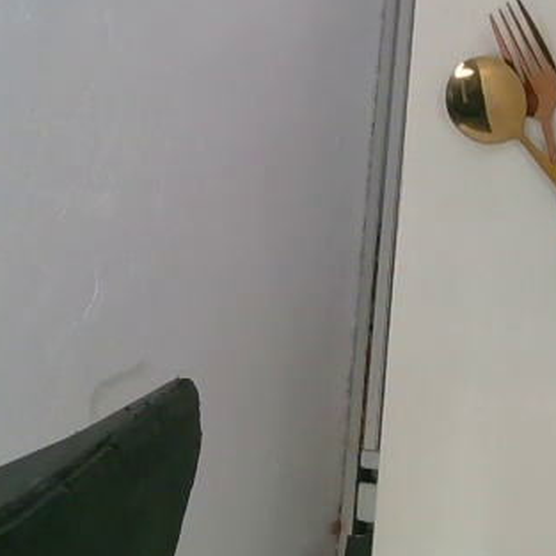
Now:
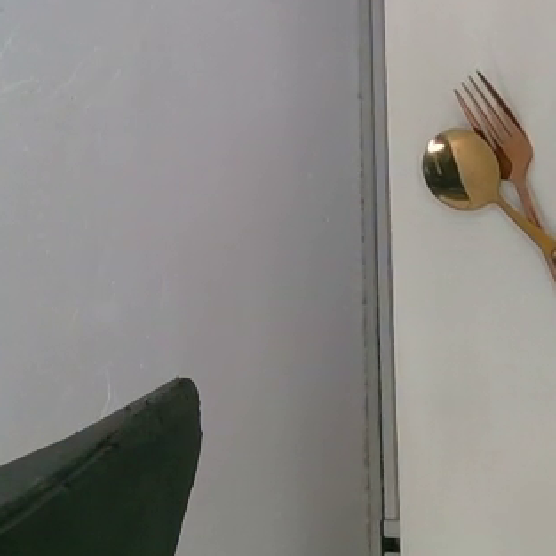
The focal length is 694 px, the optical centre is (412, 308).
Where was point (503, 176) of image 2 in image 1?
[529, 113]
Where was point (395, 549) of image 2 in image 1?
[371, 481]
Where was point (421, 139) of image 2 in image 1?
[447, 64]
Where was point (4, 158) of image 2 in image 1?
[4, 24]
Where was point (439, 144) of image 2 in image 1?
[468, 70]
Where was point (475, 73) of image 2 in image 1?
[514, 0]
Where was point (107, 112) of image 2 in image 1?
out of view
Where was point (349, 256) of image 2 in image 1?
[354, 181]
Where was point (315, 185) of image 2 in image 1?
[327, 102]
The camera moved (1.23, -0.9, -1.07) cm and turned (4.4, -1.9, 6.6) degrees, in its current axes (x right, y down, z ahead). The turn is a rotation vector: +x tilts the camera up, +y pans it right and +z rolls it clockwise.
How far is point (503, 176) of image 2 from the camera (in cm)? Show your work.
Same point in image 1: (529, 113)
Lens distortion: small
With the camera's turn undone = (529, 113) rotated by (-4.4, 1.9, -6.6) degrees = (530, 155)
Parallax in x = 530 - 503 = 27 px
Pixels from centre = 530 - 412 = 118 px
Depth = (focal length × move right - pixels from centre × move ahead) / parallax = (694 × 1.23 - 118 × (-1.07)) / 27 = (853.62 - (-126.26)) / 27 = 979.88 / 27 = 36.3 cm
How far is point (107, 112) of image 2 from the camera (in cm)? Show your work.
Same point in image 1: out of view, so can't triangulate
Estimated depth ≈ 36.0 cm
